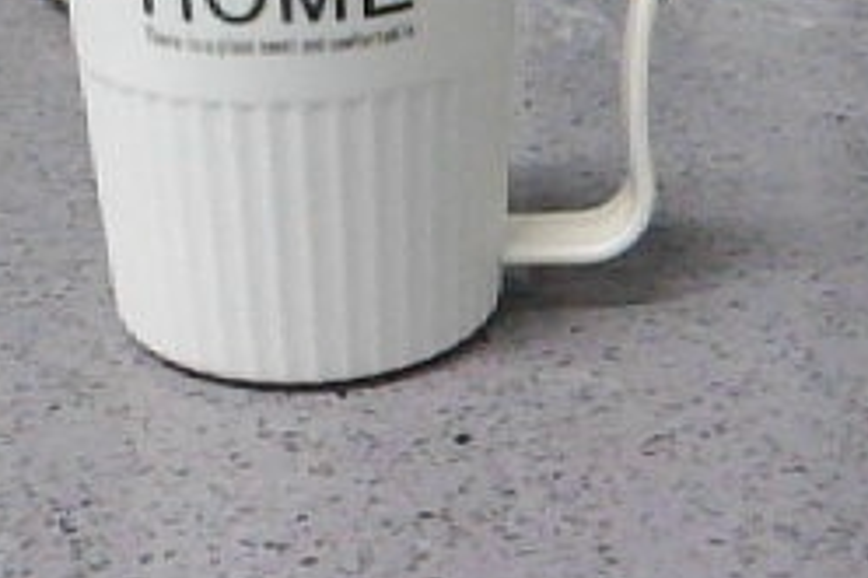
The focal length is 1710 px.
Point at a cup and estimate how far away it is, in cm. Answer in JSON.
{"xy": [309, 71], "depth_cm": 27.5}
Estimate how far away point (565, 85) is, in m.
0.448
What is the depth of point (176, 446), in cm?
28.9
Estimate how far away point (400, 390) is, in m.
0.305
